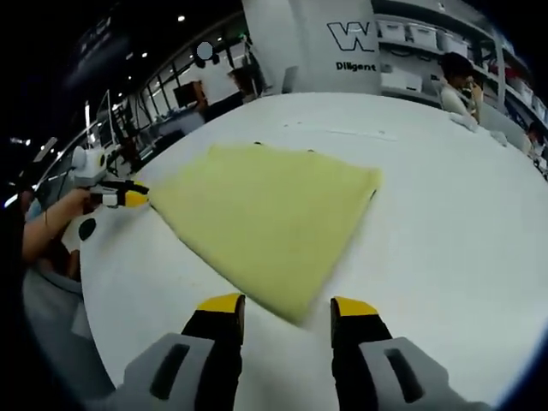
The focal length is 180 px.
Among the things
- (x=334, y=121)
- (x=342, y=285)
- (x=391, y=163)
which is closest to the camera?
(x=342, y=285)

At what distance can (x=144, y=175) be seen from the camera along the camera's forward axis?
0.423m

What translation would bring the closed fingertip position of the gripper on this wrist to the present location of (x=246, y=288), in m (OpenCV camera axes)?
(-0.044, 0.008, 0.016)

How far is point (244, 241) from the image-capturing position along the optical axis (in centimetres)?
17.9

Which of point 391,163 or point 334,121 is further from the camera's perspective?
point 334,121

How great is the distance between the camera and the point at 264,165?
275 millimetres

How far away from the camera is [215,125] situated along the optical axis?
0.613 metres

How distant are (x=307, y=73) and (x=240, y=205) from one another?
8.261 ft

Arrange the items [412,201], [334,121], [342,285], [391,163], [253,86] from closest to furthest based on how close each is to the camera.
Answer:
[342,285] → [412,201] → [391,163] → [334,121] → [253,86]

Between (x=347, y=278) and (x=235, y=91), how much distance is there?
2203mm

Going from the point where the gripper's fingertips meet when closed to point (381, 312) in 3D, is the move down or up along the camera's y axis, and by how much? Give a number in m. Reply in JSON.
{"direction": "down", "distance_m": 0.019}

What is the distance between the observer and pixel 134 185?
279 millimetres

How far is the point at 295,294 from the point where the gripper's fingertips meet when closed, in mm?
10

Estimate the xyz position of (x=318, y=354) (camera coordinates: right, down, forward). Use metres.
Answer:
(0.024, 0.098, 0.097)

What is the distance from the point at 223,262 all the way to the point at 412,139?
0.406 metres

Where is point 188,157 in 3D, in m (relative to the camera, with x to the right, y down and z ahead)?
(-0.247, -0.147, 0.407)

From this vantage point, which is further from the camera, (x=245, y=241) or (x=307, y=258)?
(x=245, y=241)

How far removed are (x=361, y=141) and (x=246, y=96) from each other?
2.443 m

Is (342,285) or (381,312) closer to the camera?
(381,312)

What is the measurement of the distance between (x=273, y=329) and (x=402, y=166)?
0.271m

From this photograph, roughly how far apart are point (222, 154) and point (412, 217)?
0.352 metres

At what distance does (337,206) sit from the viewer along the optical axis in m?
0.182

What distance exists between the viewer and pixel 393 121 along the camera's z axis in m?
0.374

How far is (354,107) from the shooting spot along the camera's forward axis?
1.619 ft

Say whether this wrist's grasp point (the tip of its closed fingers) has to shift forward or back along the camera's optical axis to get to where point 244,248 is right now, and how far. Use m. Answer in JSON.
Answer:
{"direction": "forward", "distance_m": 0.046}

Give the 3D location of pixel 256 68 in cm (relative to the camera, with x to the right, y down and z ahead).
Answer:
(-36.2, -191.6, 178.6)

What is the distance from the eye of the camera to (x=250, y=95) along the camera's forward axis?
2.086m
